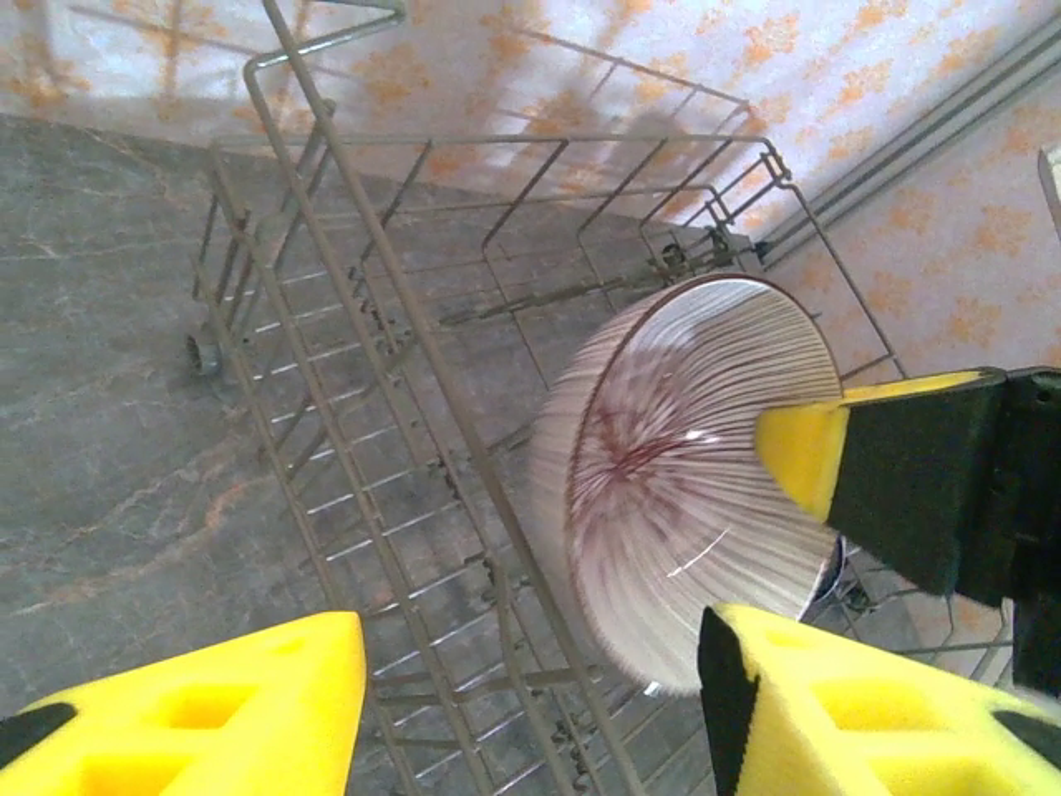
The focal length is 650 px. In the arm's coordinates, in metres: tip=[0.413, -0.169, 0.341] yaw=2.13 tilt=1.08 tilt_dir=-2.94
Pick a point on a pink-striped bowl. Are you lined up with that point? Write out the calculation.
Pink-striped bowl: at (705, 364)
Going straight down, the gripper lands at: (197, 733)
Gap right in the picture ≈ 0.084 m
Gap up in the picture ≈ 0.093 m
Picture right, in the arm's axes = (cos(yaw), sin(yaw)) = (cos(2.13), sin(2.13)) = (-0.531, 0.848)
Picture up, in the arm's axes = (-sin(yaw), cos(yaw)) = (-0.848, -0.531)
Move = gap right × picture right + gap up × picture up = 0.084 × (-0.531, 0.848) + 0.093 × (-0.848, -0.531) = (-0.123, 0.022) m
Goal = tip + move = (0.413, -0.169) + (-0.123, 0.022) = (0.290, -0.147) m
Distance to move = √((-0.123)² + 0.022²) = 0.125 m
Lined up (within 0.02 m)? 0.125 ≥ 0.02, so no
